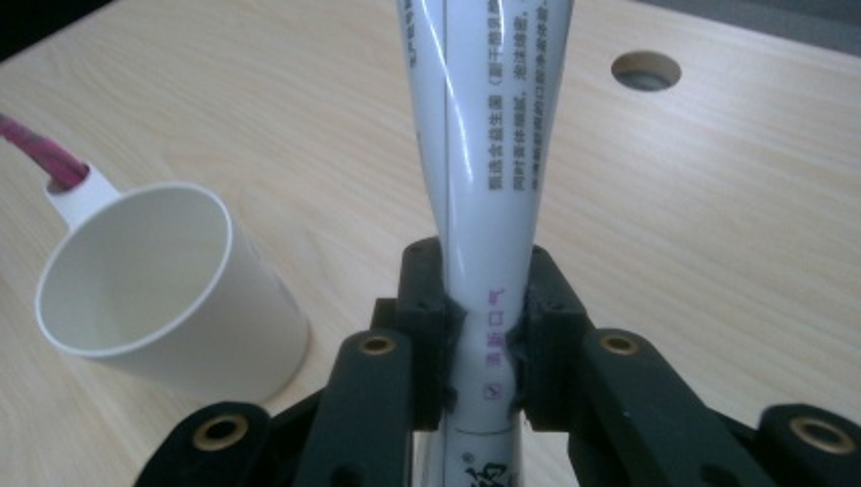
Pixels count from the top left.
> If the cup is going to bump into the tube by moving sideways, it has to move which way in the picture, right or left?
right
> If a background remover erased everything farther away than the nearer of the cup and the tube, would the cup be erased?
yes
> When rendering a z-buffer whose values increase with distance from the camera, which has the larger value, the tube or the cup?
the cup
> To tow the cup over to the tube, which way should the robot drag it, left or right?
right
